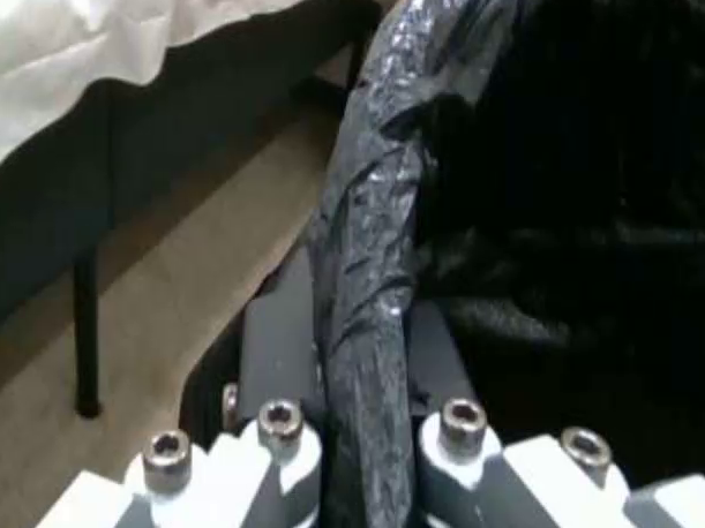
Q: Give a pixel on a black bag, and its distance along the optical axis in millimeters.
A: (607, 163), 195 millimeters
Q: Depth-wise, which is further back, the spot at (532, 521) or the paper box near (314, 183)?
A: No paper box in this image.
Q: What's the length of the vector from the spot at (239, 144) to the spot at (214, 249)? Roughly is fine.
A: Approximately 337 millimeters.
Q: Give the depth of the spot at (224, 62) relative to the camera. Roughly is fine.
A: Approximately 651 millimeters.
